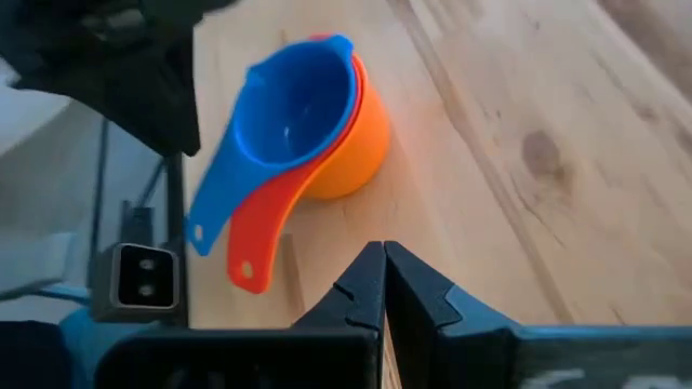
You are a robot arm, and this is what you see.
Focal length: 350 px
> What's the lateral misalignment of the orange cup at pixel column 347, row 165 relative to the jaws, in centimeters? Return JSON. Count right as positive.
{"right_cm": -1.4}
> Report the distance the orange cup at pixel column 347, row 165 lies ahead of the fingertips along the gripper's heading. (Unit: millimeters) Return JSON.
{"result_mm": 85}
